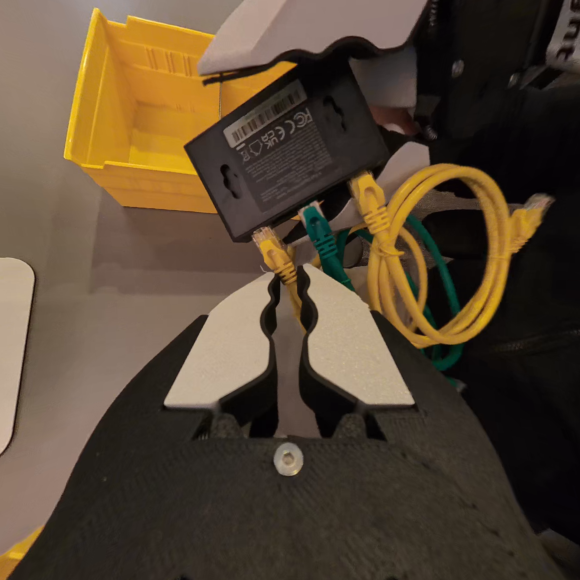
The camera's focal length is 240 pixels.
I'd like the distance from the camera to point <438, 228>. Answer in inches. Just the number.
14.7
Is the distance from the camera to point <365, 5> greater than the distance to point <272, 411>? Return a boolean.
False
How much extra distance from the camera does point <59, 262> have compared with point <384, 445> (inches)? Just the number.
10.2
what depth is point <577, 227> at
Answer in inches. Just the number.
9.9
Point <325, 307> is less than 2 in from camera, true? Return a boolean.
False
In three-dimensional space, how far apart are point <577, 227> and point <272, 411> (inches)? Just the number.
15.6
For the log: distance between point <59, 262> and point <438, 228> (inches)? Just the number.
20.8
